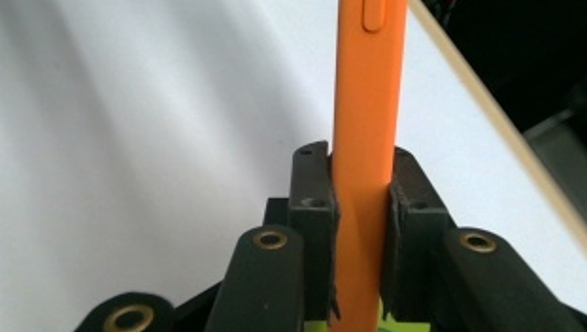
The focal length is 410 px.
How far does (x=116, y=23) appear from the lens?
191 millimetres

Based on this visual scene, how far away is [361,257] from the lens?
8.5 centimetres

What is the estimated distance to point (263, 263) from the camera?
62 mm

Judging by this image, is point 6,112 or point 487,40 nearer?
point 6,112

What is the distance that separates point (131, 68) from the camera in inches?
7.26

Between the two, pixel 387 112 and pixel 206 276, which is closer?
pixel 387 112

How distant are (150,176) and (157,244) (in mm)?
28

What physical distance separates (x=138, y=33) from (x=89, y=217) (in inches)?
3.75

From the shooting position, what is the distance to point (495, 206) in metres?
0.31

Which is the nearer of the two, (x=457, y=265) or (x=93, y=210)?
(x=457, y=265)

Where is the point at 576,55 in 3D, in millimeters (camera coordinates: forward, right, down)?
(1169, 846, -329)

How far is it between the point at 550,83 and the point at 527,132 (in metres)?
0.24

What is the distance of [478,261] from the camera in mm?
62

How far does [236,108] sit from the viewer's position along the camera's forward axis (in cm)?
20.8

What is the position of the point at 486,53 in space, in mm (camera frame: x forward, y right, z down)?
(1390, 675, -394)

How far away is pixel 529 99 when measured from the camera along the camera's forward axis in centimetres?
136.7

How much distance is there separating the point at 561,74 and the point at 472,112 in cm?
113.6
